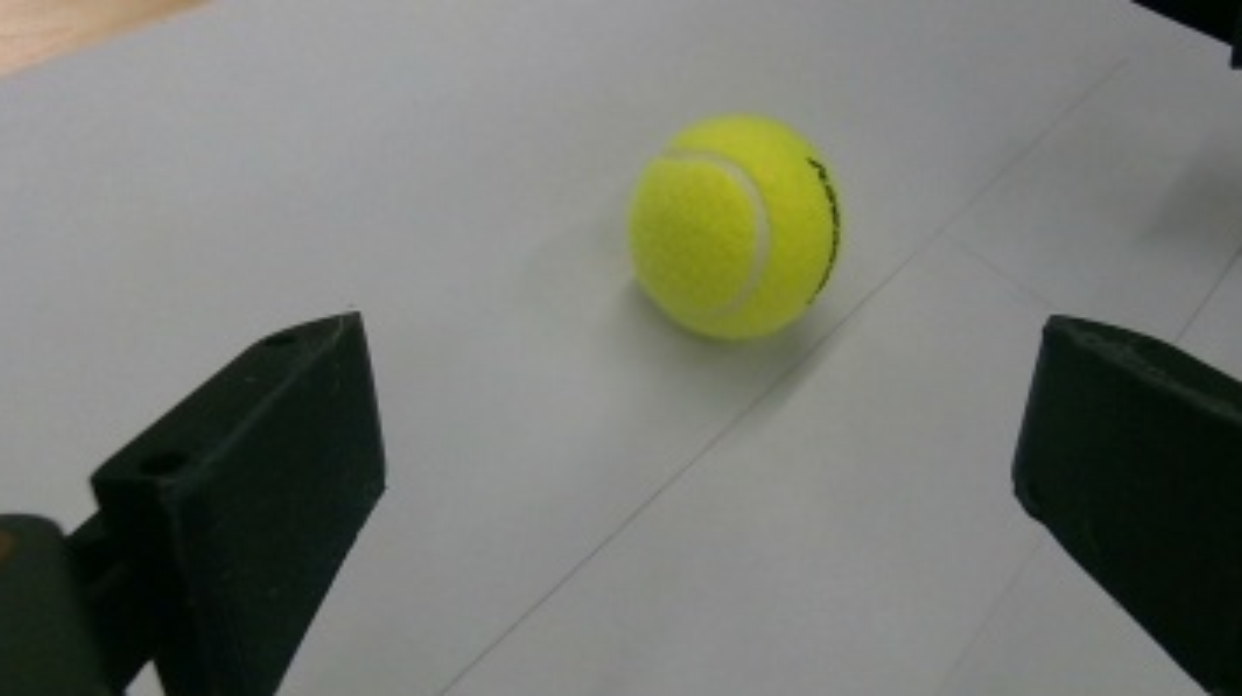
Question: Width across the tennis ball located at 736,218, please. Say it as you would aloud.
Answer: Six centimetres.

